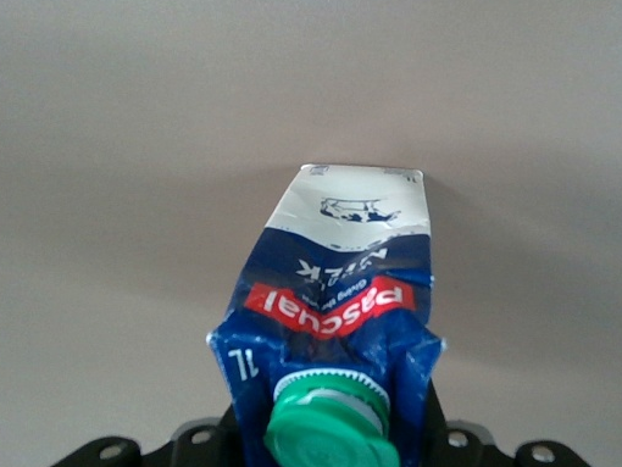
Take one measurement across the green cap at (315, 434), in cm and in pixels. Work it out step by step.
Physical span ≈ 3.0 cm
Edges: (265, 434), (387, 434)
Span in pixels = 387 - 265 = 122 px
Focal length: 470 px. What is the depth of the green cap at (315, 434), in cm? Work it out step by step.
Distance from the camera = focal length · physical span / span in pixels = 470 · 3.0 / 122 = 11.6 cm
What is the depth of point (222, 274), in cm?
31.8
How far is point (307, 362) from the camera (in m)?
0.118
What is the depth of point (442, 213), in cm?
29.6
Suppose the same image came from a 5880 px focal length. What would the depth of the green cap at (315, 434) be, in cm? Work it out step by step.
Distance from the camera = focal length · physical span / span in pixels = 5880 · 3.0 / 122 = 144.6 cm
